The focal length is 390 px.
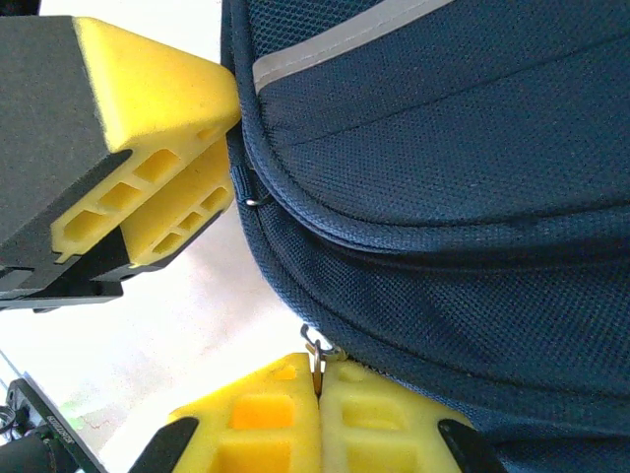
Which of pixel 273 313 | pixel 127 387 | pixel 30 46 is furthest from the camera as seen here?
pixel 127 387

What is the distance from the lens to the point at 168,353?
1.014ft

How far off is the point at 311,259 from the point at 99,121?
5.8cm

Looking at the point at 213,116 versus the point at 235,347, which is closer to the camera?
the point at 213,116

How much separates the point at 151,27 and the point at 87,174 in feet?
1.026

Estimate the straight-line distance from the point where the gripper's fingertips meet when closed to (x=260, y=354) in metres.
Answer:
0.180

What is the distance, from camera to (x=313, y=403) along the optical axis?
0.068 metres

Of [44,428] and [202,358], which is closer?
[202,358]

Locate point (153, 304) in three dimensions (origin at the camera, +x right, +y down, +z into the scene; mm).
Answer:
(-133, 56, 320)

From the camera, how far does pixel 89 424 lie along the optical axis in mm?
362

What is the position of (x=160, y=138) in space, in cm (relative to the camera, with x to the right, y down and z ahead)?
(-3.6, -2.3, 9.2)

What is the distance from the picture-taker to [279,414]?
0.073 metres

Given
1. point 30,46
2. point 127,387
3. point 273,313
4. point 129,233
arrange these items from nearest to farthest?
point 30,46
point 129,233
point 273,313
point 127,387

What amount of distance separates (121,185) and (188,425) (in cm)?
6.6

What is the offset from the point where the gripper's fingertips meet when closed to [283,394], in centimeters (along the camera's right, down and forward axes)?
(-0.7, -0.4, -2.2)

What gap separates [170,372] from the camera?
308 mm

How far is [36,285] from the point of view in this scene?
0.101 metres

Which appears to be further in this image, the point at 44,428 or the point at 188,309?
the point at 44,428

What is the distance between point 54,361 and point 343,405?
1.429 feet

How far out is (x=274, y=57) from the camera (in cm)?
11.0

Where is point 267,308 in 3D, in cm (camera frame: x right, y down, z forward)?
(-3.1, 4.9, 26.2)

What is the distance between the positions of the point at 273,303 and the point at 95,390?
0.226 m

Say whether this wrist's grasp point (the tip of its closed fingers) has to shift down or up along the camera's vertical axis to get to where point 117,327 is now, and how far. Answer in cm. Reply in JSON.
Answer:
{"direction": "down", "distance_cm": 4.8}

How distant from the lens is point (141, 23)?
0.339 m

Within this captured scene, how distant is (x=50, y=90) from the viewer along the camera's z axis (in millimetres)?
87

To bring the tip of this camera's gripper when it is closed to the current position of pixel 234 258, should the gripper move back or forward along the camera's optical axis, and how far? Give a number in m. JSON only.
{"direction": "forward", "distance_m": 0.183}
